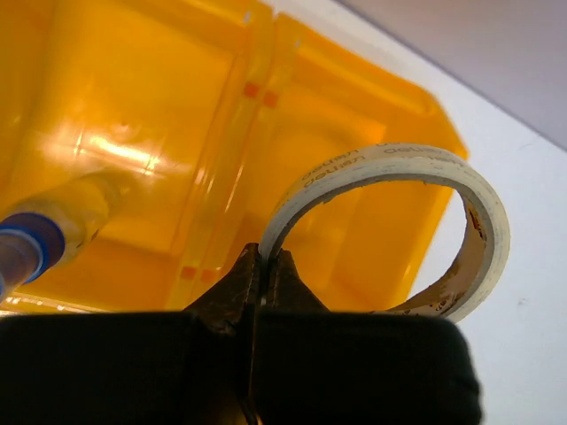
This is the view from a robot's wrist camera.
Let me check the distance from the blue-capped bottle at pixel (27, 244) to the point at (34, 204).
0.027 m
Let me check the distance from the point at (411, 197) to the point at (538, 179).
0.183 m
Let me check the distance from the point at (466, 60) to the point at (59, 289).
0.290 m
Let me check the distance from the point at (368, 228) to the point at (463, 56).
0.134 m
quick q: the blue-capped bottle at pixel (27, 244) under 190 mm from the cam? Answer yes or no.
Yes
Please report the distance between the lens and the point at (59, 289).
0.179 m
